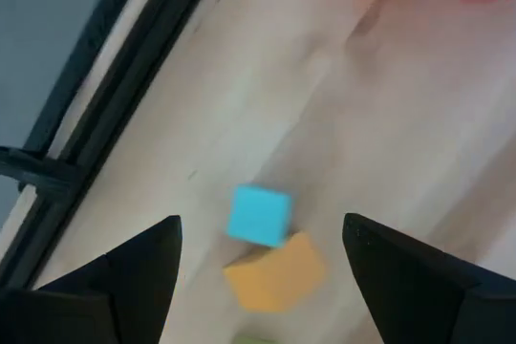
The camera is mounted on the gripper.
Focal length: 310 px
What's the actual width across the light blue cube? 1.3 inches
What is the Euclidean distance between the orange block at (273, 273) and the light blue cube at (258, 215)? It's about 1.3 inches.
